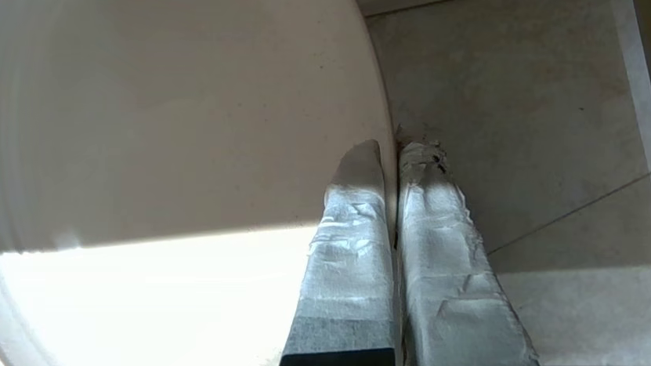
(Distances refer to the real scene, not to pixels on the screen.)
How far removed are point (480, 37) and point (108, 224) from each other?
0.544 meters

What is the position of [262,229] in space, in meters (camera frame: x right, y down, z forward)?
(-0.021, 0.015, 0.169)

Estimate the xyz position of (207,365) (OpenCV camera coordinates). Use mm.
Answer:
(-42, 64, 180)

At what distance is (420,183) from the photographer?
0.364 feet

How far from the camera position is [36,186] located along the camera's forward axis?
20.2 centimetres

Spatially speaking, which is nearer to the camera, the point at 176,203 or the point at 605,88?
the point at 176,203

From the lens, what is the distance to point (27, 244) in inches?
7.96

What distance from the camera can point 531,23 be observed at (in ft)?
1.958

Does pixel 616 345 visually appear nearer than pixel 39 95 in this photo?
No

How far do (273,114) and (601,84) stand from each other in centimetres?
54.8

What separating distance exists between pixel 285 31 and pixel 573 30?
1.790 feet

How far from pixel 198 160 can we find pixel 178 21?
0.047 metres

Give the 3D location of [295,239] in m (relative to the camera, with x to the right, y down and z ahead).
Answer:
(-0.009, 0.018, 0.163)

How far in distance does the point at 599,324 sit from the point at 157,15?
2.061ft

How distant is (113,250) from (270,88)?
0.092 m

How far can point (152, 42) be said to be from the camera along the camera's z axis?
17.7cm

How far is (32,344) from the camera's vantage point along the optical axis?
0.644 ft

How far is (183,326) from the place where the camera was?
186mm

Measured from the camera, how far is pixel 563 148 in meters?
0.601

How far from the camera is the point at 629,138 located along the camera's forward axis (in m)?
0.573

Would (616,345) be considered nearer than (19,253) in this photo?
No
